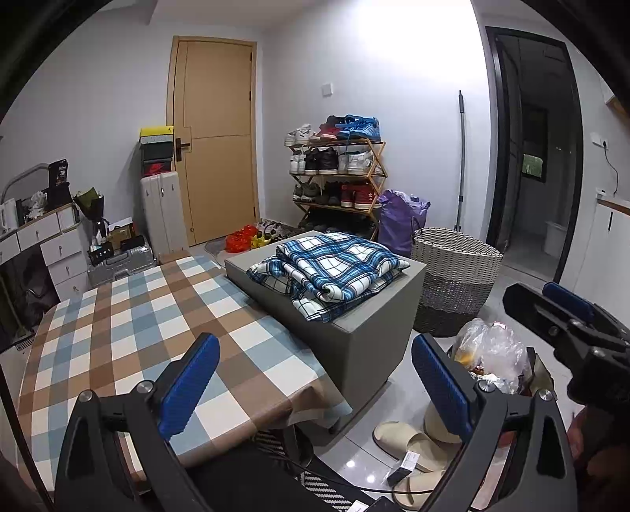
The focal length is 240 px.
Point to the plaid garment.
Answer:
[333,268]

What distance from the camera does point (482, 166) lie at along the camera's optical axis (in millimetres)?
915

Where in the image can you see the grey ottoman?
(366, 335)

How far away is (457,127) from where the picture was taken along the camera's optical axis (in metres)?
0.945

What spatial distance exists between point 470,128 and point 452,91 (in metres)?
0.243

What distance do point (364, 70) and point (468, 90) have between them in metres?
0.779

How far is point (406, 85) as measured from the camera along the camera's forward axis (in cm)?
107.6

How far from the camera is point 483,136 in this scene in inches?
33.53

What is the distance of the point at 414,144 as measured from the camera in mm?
1178

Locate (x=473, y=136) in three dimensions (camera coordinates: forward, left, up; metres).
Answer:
(0.896, -0.801, 0.659)

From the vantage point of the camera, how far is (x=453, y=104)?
908 mm

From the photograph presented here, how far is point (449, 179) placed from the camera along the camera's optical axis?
108.5 centimetres

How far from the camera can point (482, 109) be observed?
0.796 m

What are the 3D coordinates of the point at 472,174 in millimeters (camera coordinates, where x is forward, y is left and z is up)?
(973, -798, 470)
